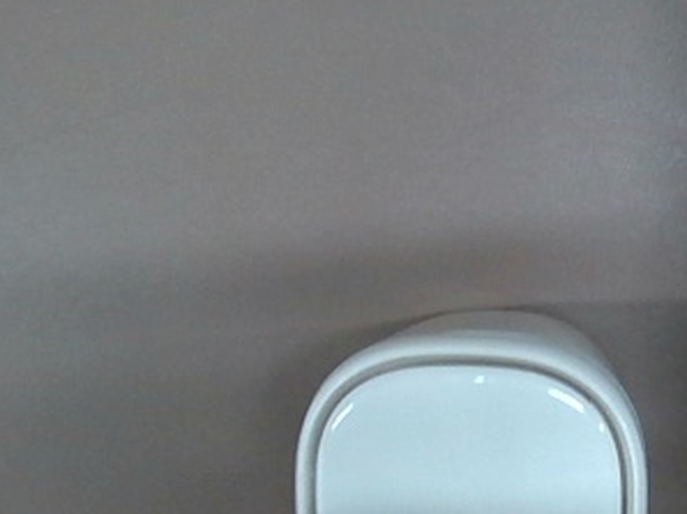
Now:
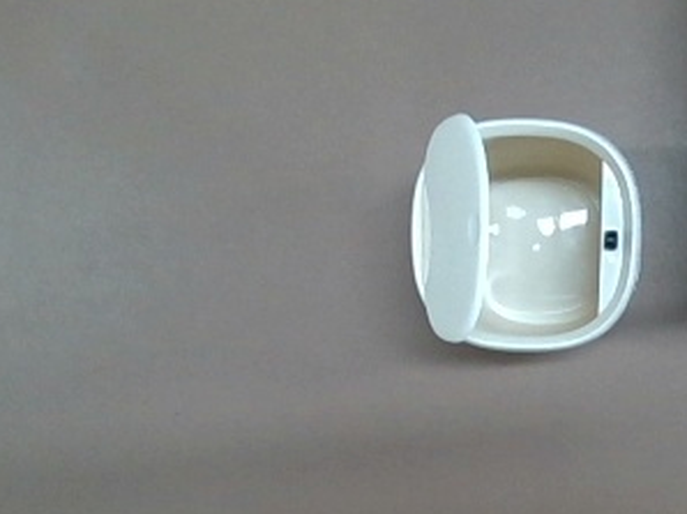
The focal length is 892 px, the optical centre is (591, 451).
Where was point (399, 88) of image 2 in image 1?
[301, 213]
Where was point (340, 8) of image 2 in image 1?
[211, 96]
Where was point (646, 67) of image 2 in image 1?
[654, 191]
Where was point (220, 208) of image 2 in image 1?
[52, 373]
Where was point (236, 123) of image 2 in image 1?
[68, 256]
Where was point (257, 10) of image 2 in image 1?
[89, 97]
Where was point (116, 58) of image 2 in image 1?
out of view
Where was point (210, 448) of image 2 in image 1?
out of view
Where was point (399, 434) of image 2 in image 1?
out of view
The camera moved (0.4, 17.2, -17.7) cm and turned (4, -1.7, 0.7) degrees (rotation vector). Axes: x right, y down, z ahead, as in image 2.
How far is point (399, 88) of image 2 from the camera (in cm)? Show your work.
Match in image 1: (301, 213)
Lens distortion: small
With the camera's turn undone = (301, 213) rotated by (-4, 1.7, -0.7) degrees = (332, 284)
Disparity in y = 284 - 88 = 196 px
Pixels from centre = 284 - 451 = -167 px
Depth = (focal length × move down - pixels from centre × move ahead) / disparity = (892 × 17.2 - (-167) × (-17.7)) / 196 = (15342.4 - 2955.9) / 196 = 12386.5 / 196 = 63.2 cm
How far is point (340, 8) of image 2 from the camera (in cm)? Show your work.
Match in image 1: (211, 96)
Lens distortion: small
With the camera's turn undone = (211, 96) rotated by (-4, 1.7, -0.7) degrees = (247, 174)
Disparity in y = 174 - 8 = 166 px
Pixels from centre = 174 - 451 = -277 px
Depth = (focal length × move down - pixels from centre × move ahead) / disparity = (892 × 17.2 - (-277) × (-17.7)) / 166 = (15342.4 - 4902.9) / 166 = 10439.5 / 166 = 62.9 cm
